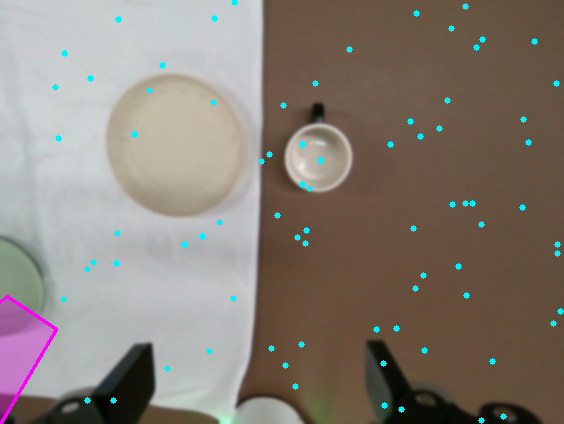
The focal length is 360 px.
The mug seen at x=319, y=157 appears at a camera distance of 58.6 centimeters.
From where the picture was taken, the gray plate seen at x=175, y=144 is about 59.5 centimeters away.
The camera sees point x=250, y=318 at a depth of 65.5 centimeters.
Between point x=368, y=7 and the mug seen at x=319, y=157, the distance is 23.6 centimeters.
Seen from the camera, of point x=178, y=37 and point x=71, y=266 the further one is point x=71, y=266.
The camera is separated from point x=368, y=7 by 54.4 centimeters.
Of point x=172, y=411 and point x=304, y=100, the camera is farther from point x=172, y=411.
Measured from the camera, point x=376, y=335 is 65.1 centimeters away.
